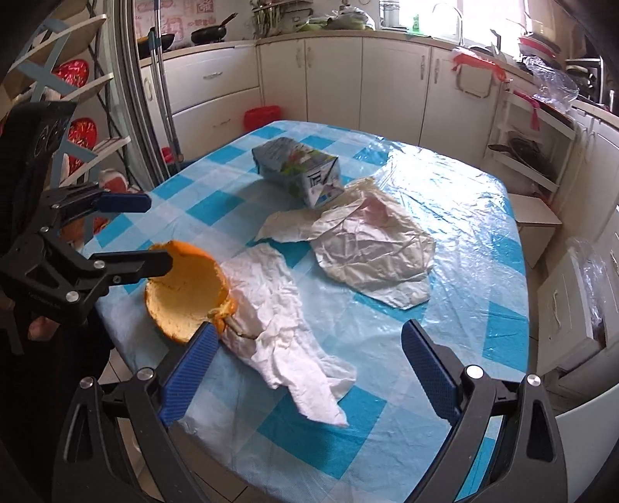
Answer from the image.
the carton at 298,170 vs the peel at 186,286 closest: The peel.
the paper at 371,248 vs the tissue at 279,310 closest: The tissue.
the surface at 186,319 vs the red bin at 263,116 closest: The surface at 186,319.
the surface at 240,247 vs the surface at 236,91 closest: The surface at 240,247.
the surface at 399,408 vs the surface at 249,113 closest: The surface at 399,408.
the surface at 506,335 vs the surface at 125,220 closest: The surface at 506,335.
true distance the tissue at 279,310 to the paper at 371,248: 0.09 meters.
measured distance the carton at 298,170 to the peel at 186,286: 0.14 meters.
